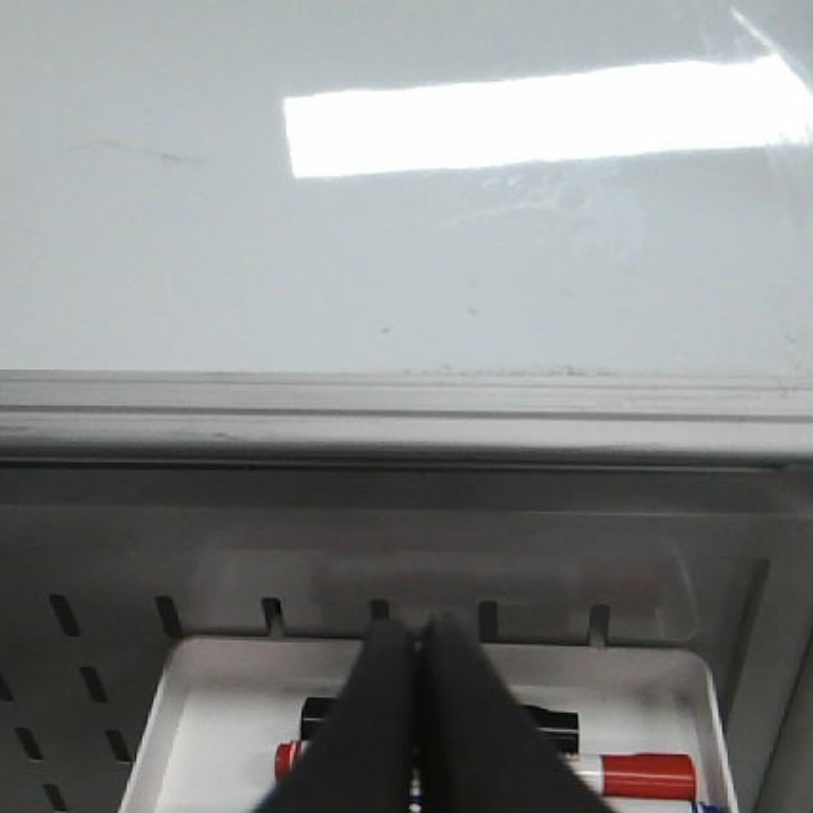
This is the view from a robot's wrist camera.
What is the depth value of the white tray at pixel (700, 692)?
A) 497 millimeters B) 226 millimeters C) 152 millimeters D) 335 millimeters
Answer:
D)
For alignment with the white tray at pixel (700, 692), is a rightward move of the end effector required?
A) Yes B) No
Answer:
A)
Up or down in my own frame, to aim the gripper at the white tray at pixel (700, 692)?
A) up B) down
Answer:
B)
